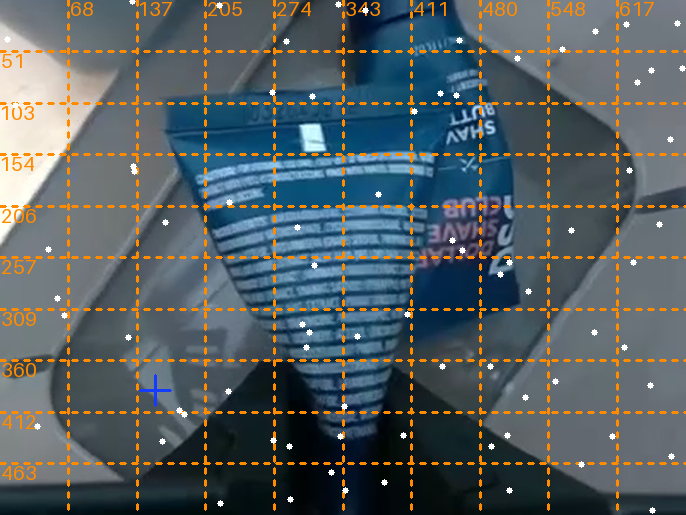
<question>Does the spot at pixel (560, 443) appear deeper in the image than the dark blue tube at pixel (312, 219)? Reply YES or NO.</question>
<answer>YES</answer>
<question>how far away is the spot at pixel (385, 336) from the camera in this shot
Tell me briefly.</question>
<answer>Close to 0.081 metres.</answer>
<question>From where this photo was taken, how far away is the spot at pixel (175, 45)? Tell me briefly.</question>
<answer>0.180 metres, roughly.</answer>
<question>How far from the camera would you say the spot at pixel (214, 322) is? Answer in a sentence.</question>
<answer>I'd estimate 0.172 metres.</answer>
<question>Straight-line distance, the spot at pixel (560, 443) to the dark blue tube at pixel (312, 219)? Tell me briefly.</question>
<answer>Approximately 0.142 metres.</answer>
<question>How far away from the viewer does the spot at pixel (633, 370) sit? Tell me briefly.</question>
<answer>Roughly 0.184 metres.</answer>
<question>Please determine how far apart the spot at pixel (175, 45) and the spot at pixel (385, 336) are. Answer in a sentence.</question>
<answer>It's about 0.142 metres.</answer>
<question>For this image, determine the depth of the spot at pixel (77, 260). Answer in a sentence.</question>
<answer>I'd say 0.175 metres.</answer>
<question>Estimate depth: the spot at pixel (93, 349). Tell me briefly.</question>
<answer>Maybe 0.172 metres.</answer>
